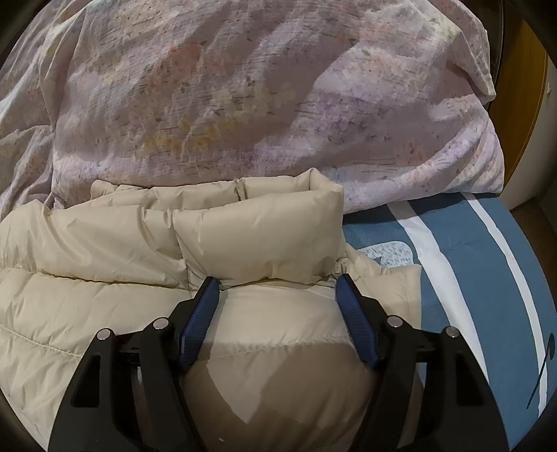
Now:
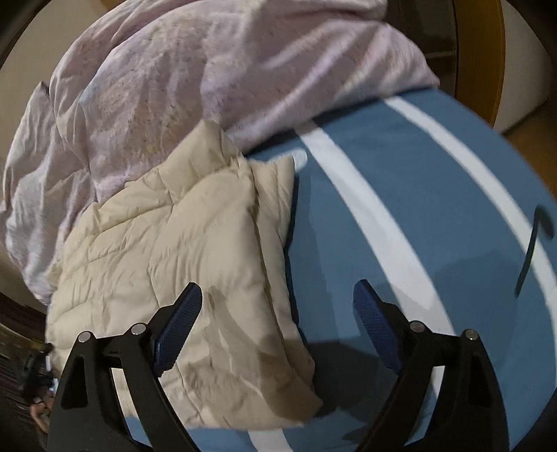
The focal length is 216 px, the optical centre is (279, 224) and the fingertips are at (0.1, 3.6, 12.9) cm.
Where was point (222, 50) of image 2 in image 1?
[395, 46]
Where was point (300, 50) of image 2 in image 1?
[455, 116]
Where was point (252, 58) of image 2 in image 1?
[429, 91]
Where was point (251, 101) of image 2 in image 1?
[374, 144]
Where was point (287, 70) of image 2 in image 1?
[432, 130]
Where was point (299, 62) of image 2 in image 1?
[447, 128]
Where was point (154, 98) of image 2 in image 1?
[223, 45]
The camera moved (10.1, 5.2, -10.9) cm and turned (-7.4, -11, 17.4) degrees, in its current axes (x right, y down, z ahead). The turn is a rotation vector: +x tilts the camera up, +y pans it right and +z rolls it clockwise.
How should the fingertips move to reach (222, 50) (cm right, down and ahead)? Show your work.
In image 1: (395, 46)
Lens distortion: too large to triangulate
Depth ~ 15.7 cm
Right of the camera ~ -5.7 cm
Down from the camera ~ -17.5 cm
From the fingertips = (right, down, depth) - fingertips = (-5.7, -17.5, 15.7) - (0.1, 3.6, 12.9) = (-5.8, -21.1, 2.8) cm
If I closed now, would that point be between the fingertips? no
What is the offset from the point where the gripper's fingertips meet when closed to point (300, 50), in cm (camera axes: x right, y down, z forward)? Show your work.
In image 1: (455, 116)
Lens distortion: too large to triangulate
Depth ~ 18.4 cm
Right of the camera ~ 2.4 cm
Down from the camera ~ -19.7 cm
From the fingertips = (right, down, depth) - fingertips = (2.4, -19.7, 18.4) - (0.1, 3.6, 12.9) = (2.3, -23.3, 5.5) cm
If I closed now, would that point be between the fingertips? no
